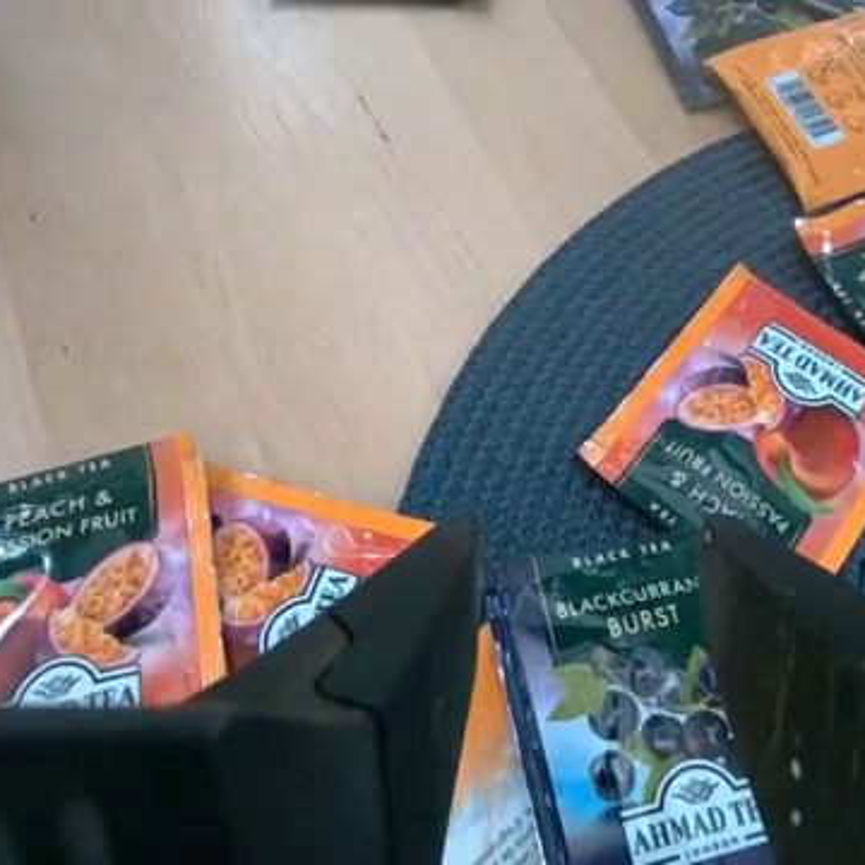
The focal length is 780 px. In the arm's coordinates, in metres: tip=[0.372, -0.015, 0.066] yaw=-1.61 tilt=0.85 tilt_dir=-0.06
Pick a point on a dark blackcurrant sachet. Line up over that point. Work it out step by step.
Dark blackcurrant sachet: pixel (613, 661)
Spot straight below the gripper: (565, 655)
Error right in the image: about 0.010 m
Error up in the image: about -0.002 m
Image right, in the arm's axes = (cos(yaw), sin(yaw)) = (cos(-1.61), sin(-1.61)) = (-0.039, -0.999)
Image up, in the arm's axes = (-sin(yaw), cos(yaw)) = (0.999, -0.039)
Move = error right * image right + error up * image up = 0.010 * (-0.039, -0.999) + (-0.002) * (0.999, -0.039) = (-0.002, -0.010) m
Goal = tip + move = (0.372, -0.015) + (-0.002, -0.010) = (0.370, -0.025) m
Distance to move = sqrt((-0.002)^2 + (-0.010)^2) = 0.010 m
Lined up before the move (within 0.02 m)? 0.010 < 0.02, so yes
